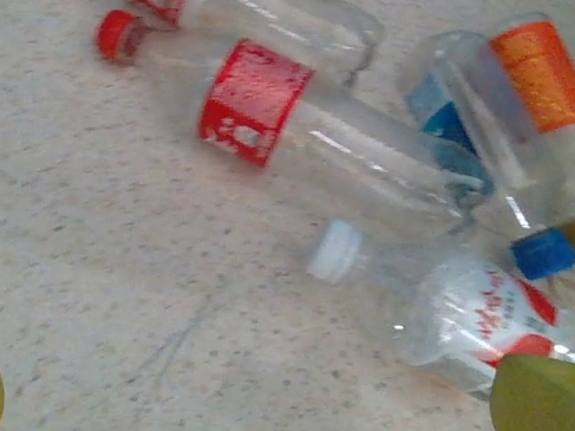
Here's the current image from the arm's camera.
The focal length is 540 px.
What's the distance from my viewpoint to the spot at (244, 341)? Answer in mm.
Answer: 287 millimeters.
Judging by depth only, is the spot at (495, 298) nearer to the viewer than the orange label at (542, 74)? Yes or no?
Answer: Yes.
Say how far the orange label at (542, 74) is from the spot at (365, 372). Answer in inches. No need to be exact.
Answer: 9 inches.
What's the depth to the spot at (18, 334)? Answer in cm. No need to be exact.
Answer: 25 centimeters.
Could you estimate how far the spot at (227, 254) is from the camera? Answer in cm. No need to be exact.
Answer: 30 centimeters.
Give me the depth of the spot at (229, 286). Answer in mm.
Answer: 296 millimeters.
